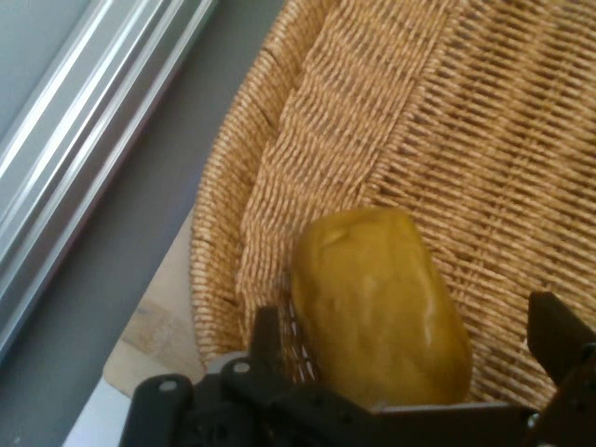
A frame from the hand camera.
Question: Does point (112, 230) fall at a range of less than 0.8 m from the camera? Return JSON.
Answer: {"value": true}

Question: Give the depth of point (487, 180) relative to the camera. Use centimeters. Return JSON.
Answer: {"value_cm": 25.3}

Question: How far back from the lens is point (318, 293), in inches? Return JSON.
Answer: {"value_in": 8.1}

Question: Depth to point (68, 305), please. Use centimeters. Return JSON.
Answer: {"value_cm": 44.0}

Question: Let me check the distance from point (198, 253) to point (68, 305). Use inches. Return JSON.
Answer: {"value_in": 11.0}

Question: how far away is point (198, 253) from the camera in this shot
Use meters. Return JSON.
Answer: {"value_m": 0.205}

